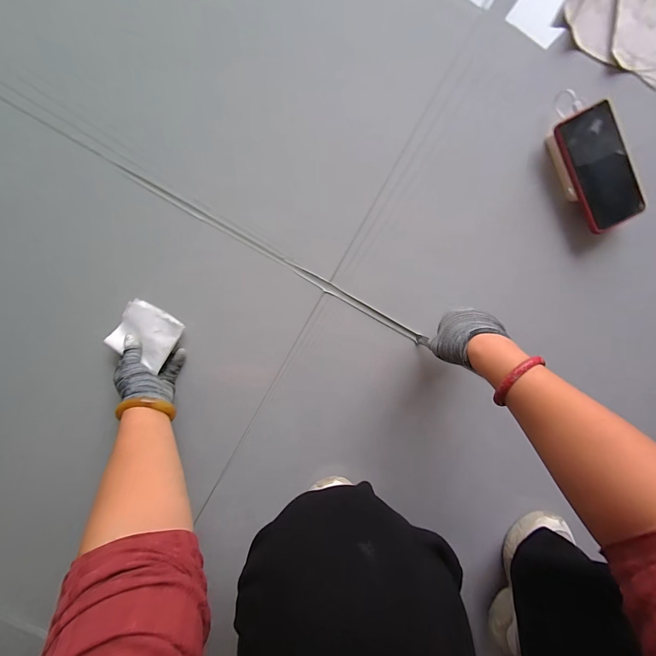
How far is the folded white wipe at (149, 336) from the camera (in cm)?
47.9
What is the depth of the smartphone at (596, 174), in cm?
44.5
